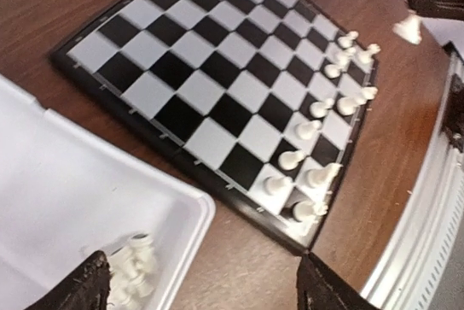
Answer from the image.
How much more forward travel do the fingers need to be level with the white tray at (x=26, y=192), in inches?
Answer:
Looks like 3.3 inches.
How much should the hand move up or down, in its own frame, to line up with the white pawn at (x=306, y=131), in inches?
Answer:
Move 1.1 inches down.
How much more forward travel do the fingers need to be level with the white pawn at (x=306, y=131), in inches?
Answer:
Looks like 6.5 inches.
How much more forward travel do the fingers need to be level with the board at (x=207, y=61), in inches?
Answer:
Looks like 7.7 inches.
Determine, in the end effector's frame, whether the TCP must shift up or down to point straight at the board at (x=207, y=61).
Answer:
Move up.
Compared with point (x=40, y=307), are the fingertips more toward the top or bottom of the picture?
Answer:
The fingertips are closer to the top edge than point (x=40, y=307).
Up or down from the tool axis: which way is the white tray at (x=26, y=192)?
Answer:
The gripper should go down.
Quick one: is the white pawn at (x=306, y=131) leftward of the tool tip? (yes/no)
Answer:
No
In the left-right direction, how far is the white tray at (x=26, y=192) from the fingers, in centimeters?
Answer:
Maybe 13.6 centimeters left.
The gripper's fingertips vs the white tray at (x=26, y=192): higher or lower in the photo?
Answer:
The gripper's fingertips are lower in the photo.
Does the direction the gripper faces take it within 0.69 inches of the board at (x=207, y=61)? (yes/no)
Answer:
No
